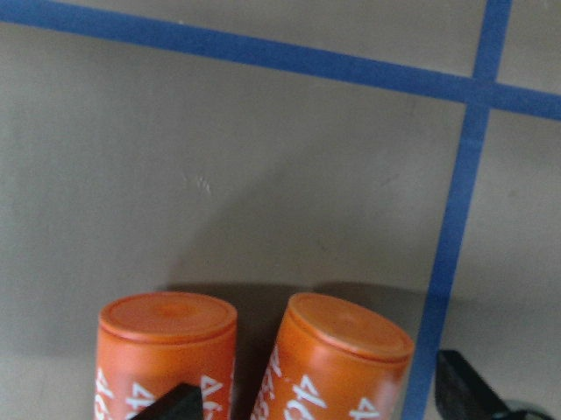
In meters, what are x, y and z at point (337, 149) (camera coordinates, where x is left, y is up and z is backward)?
(-0.021, 0.024, -0.158)

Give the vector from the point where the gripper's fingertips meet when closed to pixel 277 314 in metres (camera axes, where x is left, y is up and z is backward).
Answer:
(0.015, 0.016, -0.004)

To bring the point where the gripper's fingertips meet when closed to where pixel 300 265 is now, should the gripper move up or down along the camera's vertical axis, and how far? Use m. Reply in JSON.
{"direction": "up", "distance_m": 0.036}

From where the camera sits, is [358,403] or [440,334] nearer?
[358,403]

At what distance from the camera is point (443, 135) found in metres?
0.160

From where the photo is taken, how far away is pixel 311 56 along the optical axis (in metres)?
0.152

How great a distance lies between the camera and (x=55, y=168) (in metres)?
0.152

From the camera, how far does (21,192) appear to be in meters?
0.153

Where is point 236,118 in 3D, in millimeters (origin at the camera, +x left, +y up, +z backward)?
(18, 35, -154)

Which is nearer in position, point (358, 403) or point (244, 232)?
point (358, 403)

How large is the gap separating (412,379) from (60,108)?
6.96 inches

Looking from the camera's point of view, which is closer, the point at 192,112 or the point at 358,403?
the point at 358,403

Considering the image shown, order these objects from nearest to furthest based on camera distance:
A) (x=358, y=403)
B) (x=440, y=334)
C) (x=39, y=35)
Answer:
(x=358, y=403) → (x=39, y=35) → (x=440, y=334)

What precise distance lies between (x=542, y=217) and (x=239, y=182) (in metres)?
0.125

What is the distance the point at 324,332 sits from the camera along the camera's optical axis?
0.129m

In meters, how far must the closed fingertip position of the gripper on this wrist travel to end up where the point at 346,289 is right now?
0.030

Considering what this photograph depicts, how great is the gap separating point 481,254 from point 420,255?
0.085 feet

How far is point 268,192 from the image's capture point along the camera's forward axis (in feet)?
0.520

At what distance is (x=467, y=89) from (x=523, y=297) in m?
0.090

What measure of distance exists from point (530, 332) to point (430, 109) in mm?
105

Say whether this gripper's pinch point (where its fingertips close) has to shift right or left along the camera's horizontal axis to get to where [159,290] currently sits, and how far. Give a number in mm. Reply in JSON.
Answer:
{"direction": "left", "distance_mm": 61}

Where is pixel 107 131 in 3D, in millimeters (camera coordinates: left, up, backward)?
(66, 29, -152)

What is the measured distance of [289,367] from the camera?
13.3 cm

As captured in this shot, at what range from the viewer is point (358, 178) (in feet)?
0.525

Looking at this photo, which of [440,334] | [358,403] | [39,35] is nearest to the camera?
[358,403]

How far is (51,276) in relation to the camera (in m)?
0.157

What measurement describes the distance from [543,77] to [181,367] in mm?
171
